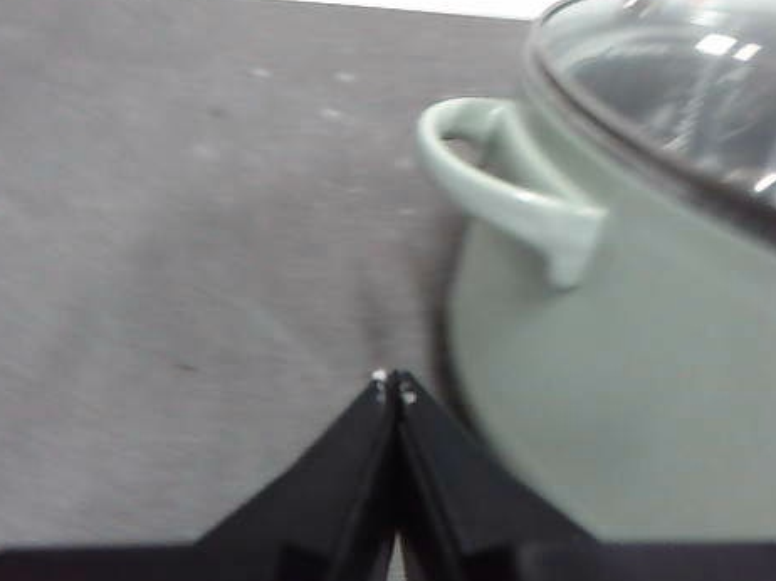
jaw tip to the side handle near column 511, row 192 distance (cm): 8.0
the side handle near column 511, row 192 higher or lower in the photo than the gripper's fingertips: higher
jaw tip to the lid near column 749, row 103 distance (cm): 24.1
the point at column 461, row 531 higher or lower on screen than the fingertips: lower
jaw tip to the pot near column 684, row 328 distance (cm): 8.7
